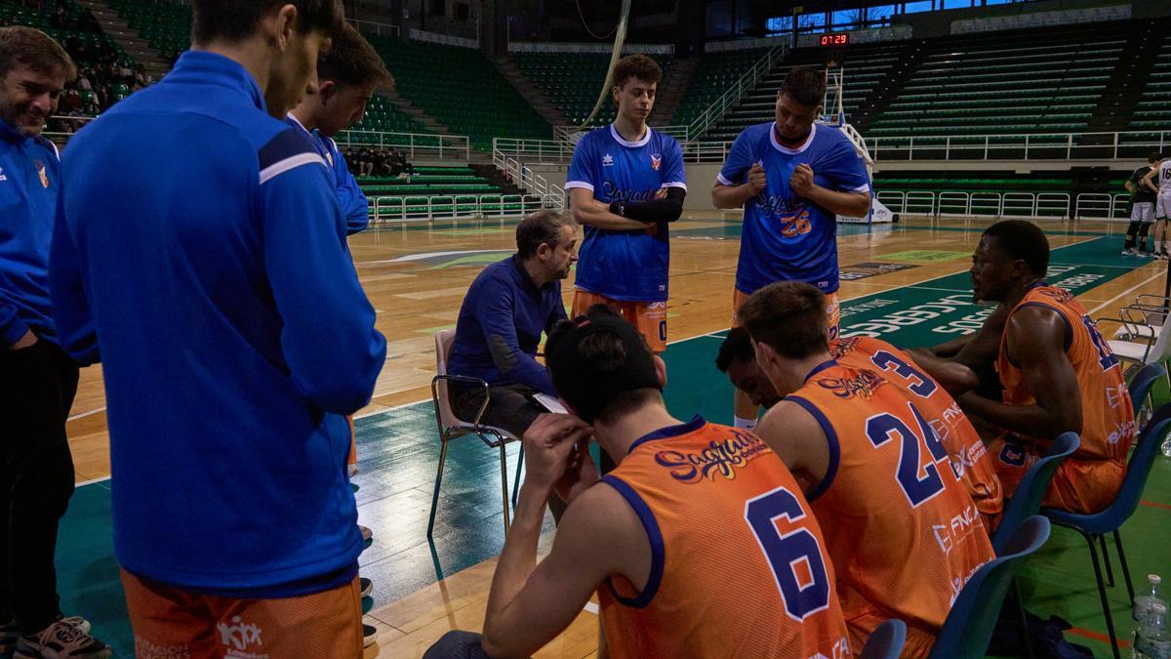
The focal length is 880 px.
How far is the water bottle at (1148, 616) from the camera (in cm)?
269.7
